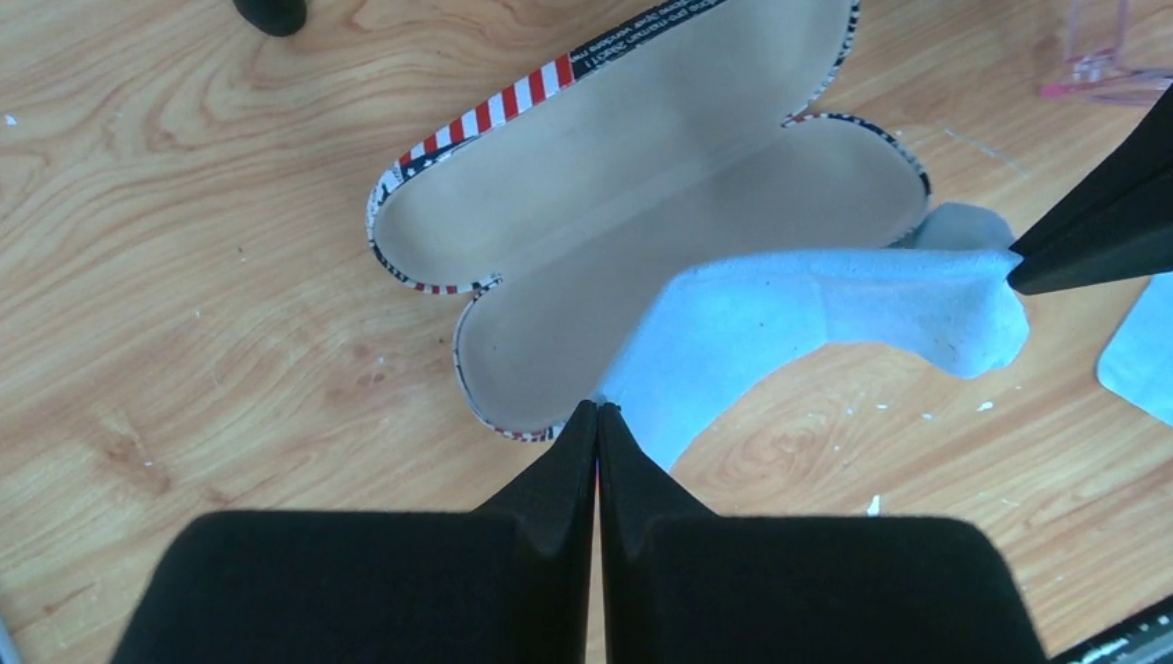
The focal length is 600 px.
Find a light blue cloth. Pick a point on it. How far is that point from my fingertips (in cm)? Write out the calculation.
Where the fingertips would meet: at (594, 412), depth ~ 14.9 cm
Light blue cloth: at (747, 311), depth ~ 15.9 cm
Ahead = object depth - fingertip depth = 15.9 - 14.9 = 1.0 cm
Right of the fingertips ~ 4.1 cm
Down from the fingertips ~ -2.5 cm
Distance = sqrt(ahead**2 + right**2 + down**2) = sqrt(1.0**2 + 4.1**2 + (-2.5)**2) = 4.9 cm
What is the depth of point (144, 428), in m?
0.212
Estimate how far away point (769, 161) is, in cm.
20.6
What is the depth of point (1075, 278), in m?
0.122
